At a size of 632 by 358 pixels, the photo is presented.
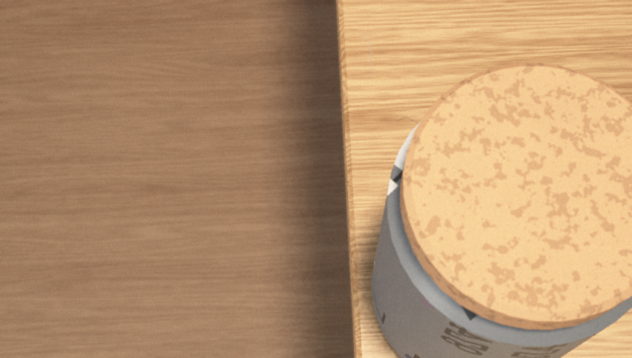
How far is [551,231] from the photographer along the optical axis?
0.23 metres

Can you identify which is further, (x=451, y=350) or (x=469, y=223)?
(x=451, y=350)

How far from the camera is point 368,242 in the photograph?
14.12 inches

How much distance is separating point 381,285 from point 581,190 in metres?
0.09

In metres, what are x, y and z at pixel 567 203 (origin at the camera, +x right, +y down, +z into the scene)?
(0.063, 0.006, 0.233)

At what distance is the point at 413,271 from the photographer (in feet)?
0.81

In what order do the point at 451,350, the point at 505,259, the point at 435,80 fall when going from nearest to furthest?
1. the point at 505,259
2. the point at 451,350
3. the point at 435,80

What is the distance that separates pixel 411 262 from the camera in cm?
24.7

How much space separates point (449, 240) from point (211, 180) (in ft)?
2.77

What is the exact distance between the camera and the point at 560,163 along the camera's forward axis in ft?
0.78

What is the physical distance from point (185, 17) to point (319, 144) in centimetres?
23.5

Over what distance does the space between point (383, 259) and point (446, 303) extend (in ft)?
0.14

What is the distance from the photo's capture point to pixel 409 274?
0.25 metres

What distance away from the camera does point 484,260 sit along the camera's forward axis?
228mm

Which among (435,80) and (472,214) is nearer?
(472,214)

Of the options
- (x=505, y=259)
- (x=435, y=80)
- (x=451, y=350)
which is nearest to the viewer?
(x=505, y=259)

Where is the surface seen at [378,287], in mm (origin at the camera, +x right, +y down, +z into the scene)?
(21, 37, 314)

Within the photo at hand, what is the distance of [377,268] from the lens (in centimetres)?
30.6

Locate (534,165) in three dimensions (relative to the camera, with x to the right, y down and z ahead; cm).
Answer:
(5.6, -0.4, 23.7)

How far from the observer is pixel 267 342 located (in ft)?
3.27

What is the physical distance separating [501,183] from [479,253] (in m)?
0.02

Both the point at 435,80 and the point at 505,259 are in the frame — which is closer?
the point at 505,259

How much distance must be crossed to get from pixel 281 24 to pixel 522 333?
0.92 meters
